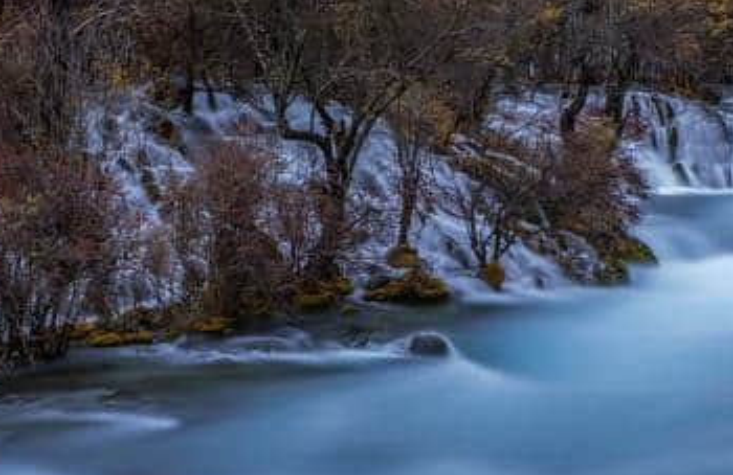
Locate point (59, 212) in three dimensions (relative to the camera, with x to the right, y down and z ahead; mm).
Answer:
(-3172, -251, 12042)

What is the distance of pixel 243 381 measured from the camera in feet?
39.2

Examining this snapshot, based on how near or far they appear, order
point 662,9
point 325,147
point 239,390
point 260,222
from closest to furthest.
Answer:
point 239,390, point 260,222, point 325,147, point 662,9

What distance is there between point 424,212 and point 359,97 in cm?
202

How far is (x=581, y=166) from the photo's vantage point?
15.9 meters

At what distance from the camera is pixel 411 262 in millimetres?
16216

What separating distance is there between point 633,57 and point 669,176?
13.3ft

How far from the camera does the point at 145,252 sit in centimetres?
1296

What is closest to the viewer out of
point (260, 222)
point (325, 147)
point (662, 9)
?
point (260, 222)

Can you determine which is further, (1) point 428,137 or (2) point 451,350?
(1) point 428,137

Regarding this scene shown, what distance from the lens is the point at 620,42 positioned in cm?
2600

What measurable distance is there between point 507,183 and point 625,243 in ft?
10.7

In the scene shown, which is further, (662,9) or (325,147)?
(662,9)

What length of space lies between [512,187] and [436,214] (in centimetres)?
173

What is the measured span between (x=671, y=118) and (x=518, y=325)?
52.6 ft

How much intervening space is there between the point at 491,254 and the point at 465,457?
7.68 meters

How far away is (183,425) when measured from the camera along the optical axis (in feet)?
34.3

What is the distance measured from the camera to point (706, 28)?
100ft

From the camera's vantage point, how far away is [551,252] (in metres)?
17.4

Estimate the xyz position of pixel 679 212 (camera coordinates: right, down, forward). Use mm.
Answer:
(6381, -525, 22467)

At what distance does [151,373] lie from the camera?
1210 centimetres

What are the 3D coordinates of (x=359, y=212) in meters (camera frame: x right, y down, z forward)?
(-0.09, -0.34, 15.59)

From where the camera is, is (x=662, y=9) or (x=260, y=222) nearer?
(x=260, y=222)
